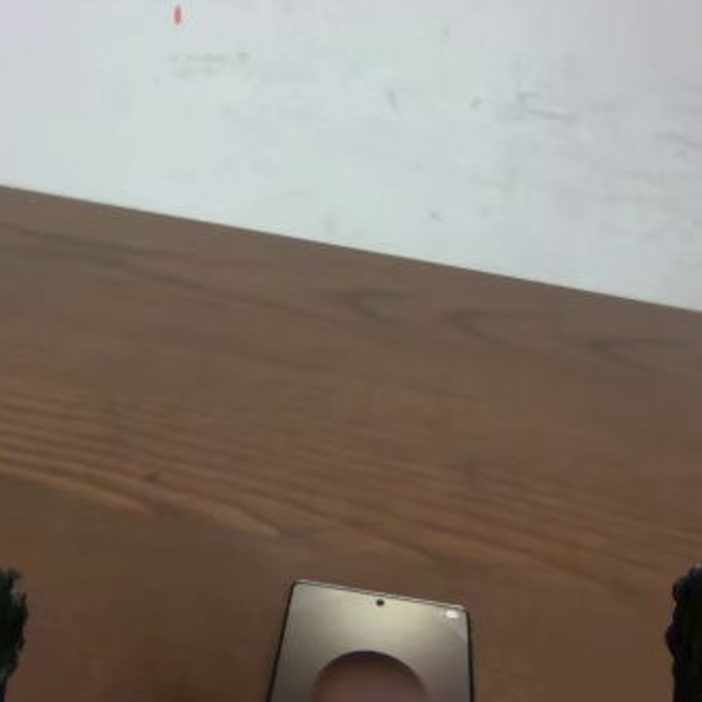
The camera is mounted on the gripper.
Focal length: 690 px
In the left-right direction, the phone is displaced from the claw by 0.4 in to the right.
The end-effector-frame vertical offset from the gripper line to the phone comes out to 6.1 in down.
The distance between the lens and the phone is 10.4 in.
